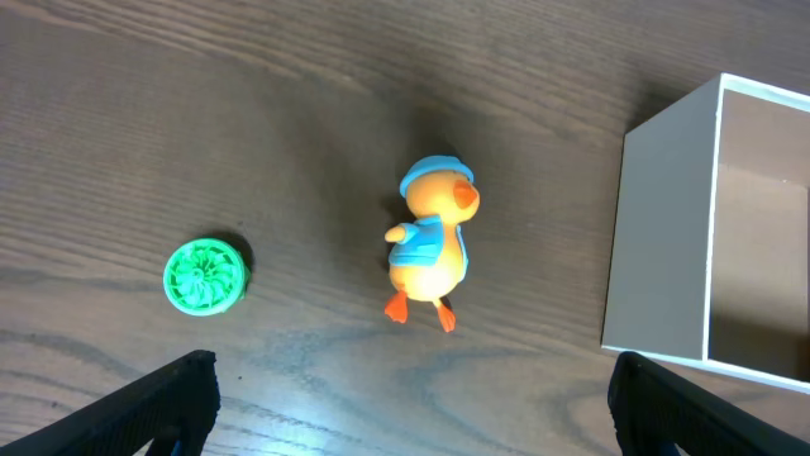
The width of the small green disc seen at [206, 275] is 5.3 cm.
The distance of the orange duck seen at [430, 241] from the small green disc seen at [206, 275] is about 15.2 cm.
